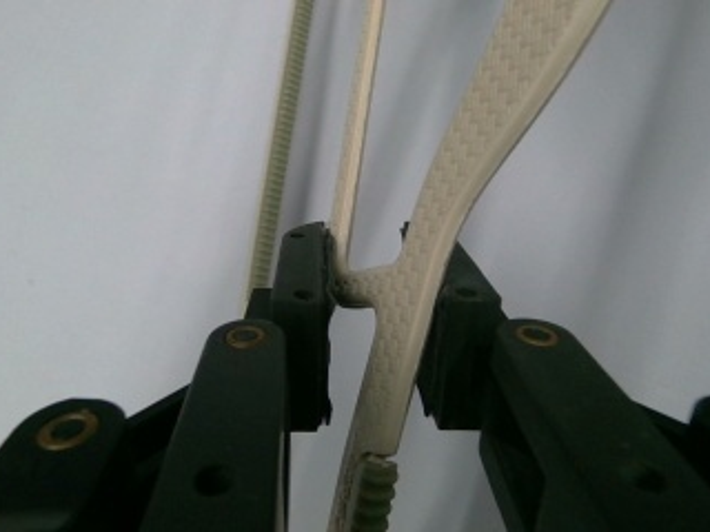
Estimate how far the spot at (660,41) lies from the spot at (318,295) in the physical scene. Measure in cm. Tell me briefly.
Looks like 15.1 centimetres.
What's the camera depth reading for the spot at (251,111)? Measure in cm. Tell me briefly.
Roughly 17.0 centimetres from the viewpoint.
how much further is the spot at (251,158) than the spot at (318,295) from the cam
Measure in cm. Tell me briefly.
Approximately 8.6 centimetres.
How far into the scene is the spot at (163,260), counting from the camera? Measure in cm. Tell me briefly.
Estimated at 16.3 centimetres.
